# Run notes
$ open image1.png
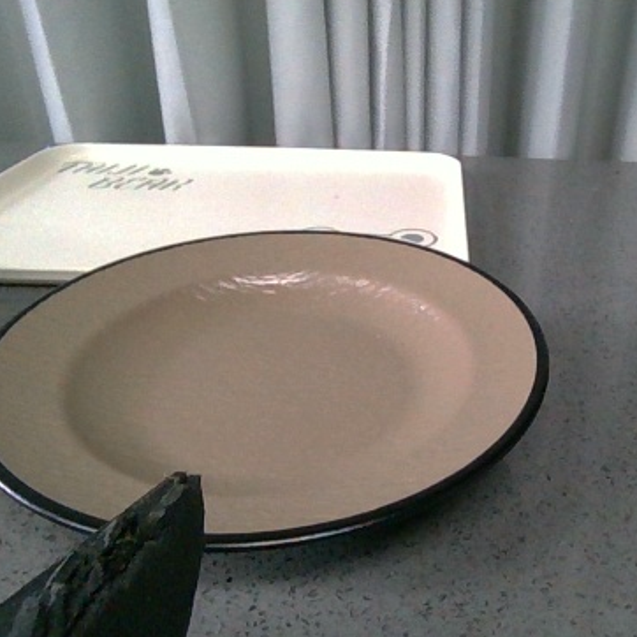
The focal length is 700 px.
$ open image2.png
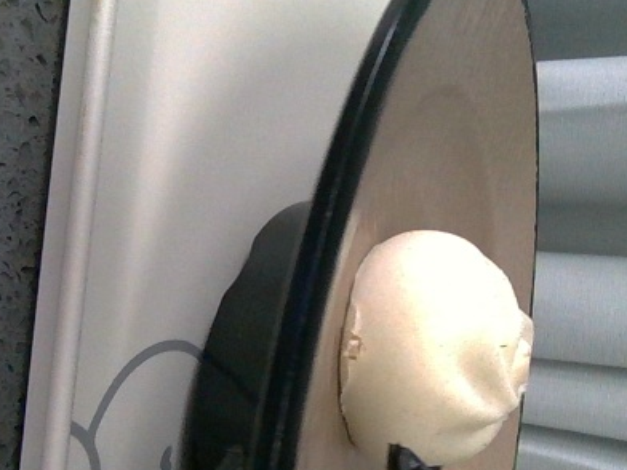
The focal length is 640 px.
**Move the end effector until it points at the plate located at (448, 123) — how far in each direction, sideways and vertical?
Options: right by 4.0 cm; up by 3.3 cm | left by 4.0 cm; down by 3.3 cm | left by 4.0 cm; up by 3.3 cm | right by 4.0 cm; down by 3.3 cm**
right by 4.0 cm; up by 3.3 cm

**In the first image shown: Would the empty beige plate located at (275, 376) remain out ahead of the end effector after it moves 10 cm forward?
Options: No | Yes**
Yes

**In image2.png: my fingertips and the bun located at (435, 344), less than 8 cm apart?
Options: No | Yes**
Yes

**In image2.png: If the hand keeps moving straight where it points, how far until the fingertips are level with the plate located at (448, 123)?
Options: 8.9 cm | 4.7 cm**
8.9 cm

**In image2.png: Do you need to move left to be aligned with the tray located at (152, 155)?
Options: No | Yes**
Yes

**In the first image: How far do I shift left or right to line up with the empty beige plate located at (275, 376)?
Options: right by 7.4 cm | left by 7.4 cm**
left by 7.4 cm

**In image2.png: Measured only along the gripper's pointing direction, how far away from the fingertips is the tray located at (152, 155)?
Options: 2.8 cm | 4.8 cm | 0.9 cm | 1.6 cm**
4.8 cm

